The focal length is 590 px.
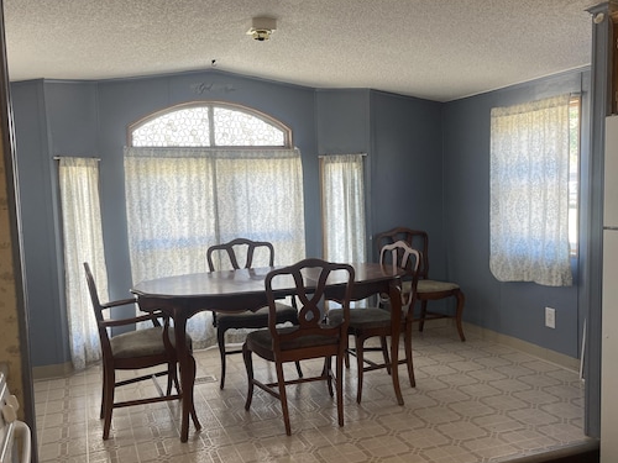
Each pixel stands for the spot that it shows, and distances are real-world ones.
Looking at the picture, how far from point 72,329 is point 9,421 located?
2794 mm

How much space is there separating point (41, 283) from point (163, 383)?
1.12 m

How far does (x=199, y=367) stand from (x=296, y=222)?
4.65 ft

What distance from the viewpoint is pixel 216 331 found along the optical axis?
439cm

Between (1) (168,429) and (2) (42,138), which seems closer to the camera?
(1) (168,429)

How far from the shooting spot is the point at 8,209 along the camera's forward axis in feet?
6.49

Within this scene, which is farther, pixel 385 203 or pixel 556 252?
pixel 385 203

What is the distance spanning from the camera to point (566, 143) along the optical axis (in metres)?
3.93

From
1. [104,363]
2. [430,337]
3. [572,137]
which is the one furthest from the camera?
[430,337]

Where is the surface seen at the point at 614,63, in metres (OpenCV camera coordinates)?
(1.32, -0.73, 2.57)

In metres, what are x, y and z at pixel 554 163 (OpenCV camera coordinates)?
(1.68, -0.46, 4.05)

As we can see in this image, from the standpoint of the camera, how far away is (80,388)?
401 cm

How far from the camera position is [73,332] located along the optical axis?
4291 millimetres

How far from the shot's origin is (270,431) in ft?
10.5

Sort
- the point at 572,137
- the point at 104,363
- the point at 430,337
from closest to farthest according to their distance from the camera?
1. the point at 104,363
2. the point at 572,137
3. the point at 430,337

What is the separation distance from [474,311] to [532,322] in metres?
0.71

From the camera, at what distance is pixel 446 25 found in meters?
3.14

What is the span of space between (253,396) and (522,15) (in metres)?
2.66

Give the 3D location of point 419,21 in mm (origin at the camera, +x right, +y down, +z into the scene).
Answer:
(579, -1098, 3109)

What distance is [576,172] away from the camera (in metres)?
3.95

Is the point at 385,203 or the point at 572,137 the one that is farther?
the point at 385,203

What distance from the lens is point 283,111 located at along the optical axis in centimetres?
500

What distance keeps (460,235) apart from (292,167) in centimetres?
161
